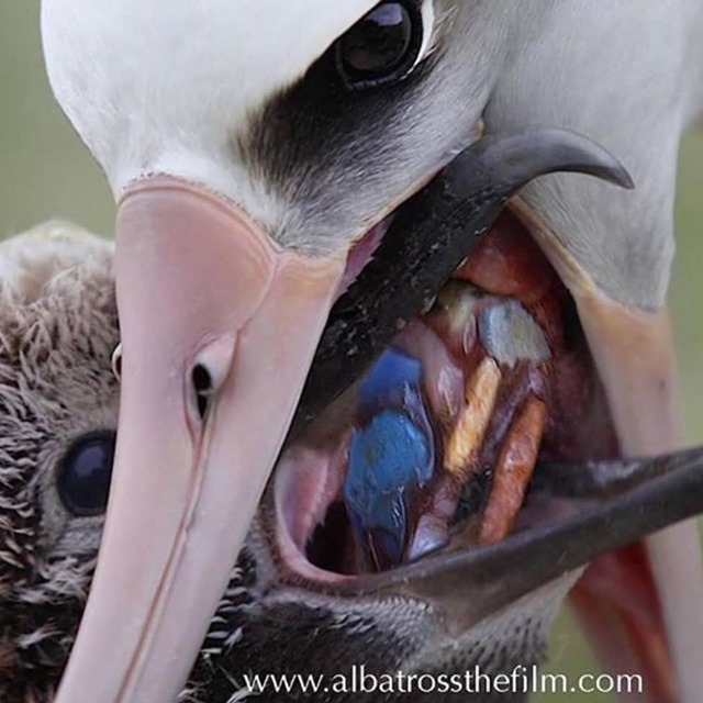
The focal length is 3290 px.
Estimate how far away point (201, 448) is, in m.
0.604
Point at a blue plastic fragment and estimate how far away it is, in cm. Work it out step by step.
Location: (389, 458)
Edge pixels: (378, 566), (398, 353)
Size in pixels = sqrt((398 - 378)**2 + (566 - 353)**2) = 214 px
Physical size ~ 4.3 cm
Depth = focal length * physical size / size in pixels = 3290 * 4.3 / 214 = 66.1 cm
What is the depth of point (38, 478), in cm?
65.2
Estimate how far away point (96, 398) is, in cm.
65.7
